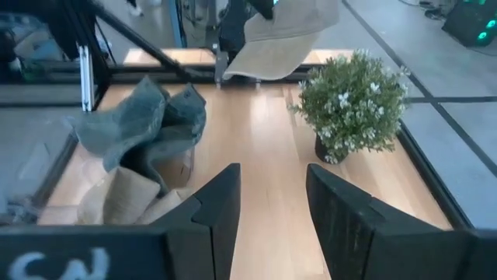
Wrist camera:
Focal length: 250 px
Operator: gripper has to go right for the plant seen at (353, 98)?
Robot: Yes
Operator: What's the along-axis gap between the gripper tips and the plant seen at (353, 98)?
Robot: Around 0.289 m forward.
